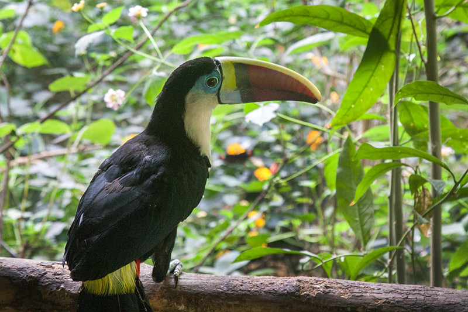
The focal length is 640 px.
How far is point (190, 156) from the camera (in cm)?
100.9
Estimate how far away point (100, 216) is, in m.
0.88
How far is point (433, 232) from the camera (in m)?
0.96
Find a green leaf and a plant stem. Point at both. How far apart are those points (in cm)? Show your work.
Green leaf: at (323, 19), depth ≈ 95.7 cm
Plant stem: at (397, 170), depth ≈ 100.5 cm
Offset across the image ≈ 25.6 cm
Depth offset = 100.5 - 95.7 = 4.8 cm
Total distance = sqrt(offset across the image^2 + depth offset^2) = sqrt(25.6^2 + 4.8^2) = 26.0 cm
